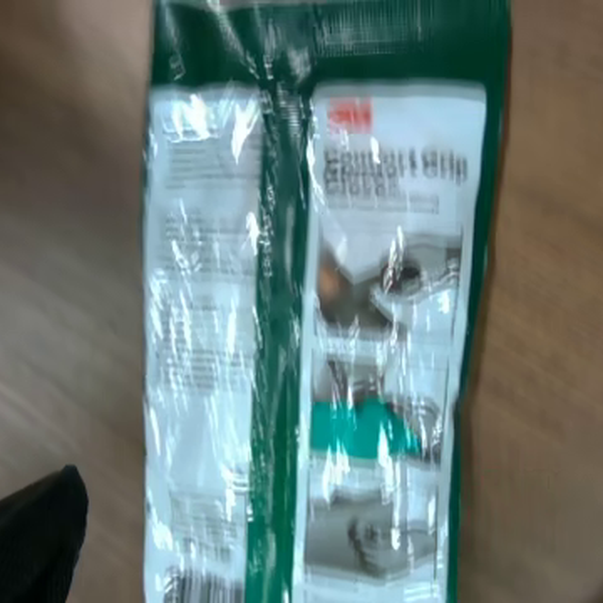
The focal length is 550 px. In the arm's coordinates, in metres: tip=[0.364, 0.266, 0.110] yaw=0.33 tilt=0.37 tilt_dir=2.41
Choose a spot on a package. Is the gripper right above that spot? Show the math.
Package: at (320, 302)
Going straight down, the gripper lands at: (407, 359)
Error right in the picture ≈ -0.035 m
Error up in the picture ≈ 0.021 m
Picture right, in the arm's axes = (cos(yaw), sin(yaw)) = (cos(0.33), sin(0.33)) = (0.946, 0.324)
Picture up, in the arm's axes = (-sin(yaw), cos(yaw)) = (-0.324, 0.946)
Move = error right × picture right + error up × picture up = -0.035 × (0.946, 0.324) + 0.021 × (-0.324, 0.946) = (-0.040, 0.009) m
New position = tip + move = (0.364, 0.266) + (-0.040, 0.009) = (0.324, 0.275) m
Distance to move = √((-0.040)² + 0.009²) = 0.041 m
Lined up (within 0.02 m)? 0.041 ≥ 0.02, so no
